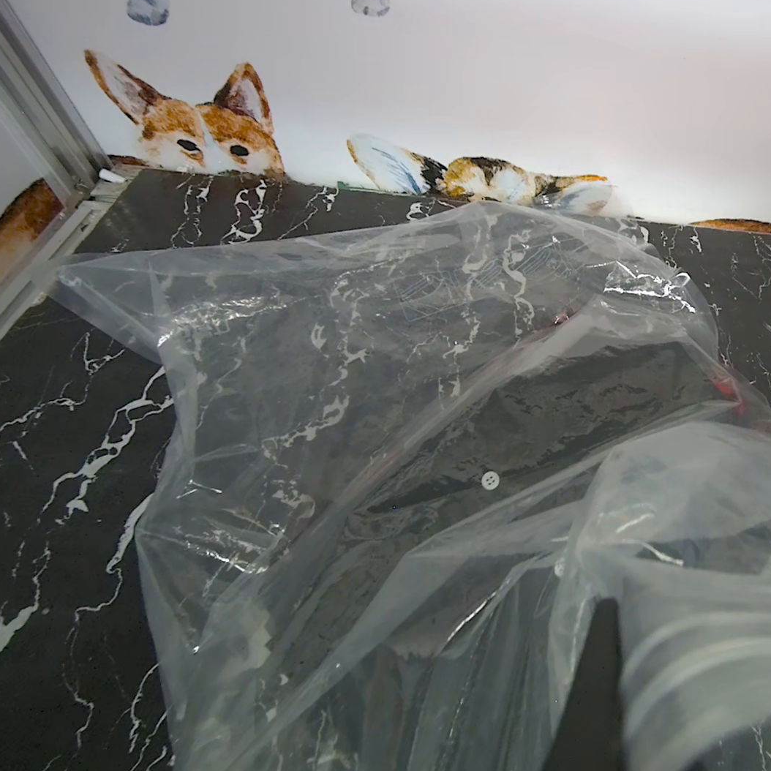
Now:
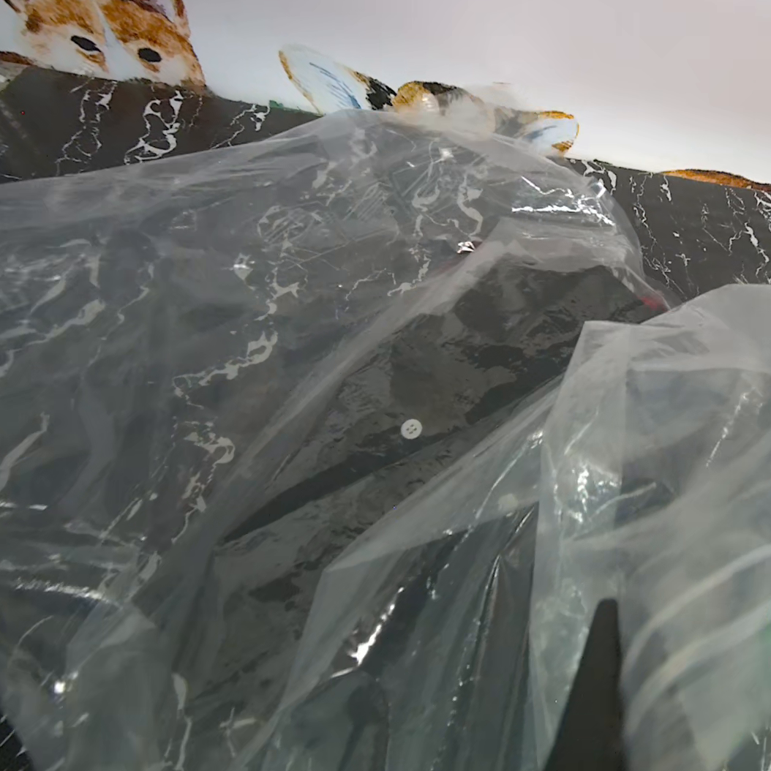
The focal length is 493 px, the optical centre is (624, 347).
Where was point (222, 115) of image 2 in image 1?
[298, 199]
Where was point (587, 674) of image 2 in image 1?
on the gripper
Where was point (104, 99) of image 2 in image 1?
[203, 193]
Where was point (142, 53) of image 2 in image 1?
[233, 150]
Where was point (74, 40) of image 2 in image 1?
[179, 143]
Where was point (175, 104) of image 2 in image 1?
[260, 192]
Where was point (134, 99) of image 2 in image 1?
[226, 190]
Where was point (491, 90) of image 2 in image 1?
[527, 157]
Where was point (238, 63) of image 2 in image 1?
[312, 152]
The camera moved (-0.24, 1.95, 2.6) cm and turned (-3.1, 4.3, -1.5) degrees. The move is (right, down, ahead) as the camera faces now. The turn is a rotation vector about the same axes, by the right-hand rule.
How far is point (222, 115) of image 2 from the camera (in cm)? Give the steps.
Match in image 1: (298, 199)
Lens distortion: small, but non-square pixels can throw off triangulation
Depth by eye ~ 45.7 cm
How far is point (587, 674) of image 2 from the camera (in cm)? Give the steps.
Match in image 1: it moves with the camera, so can't triangulate
Depth by eye ~ 7.4 cm
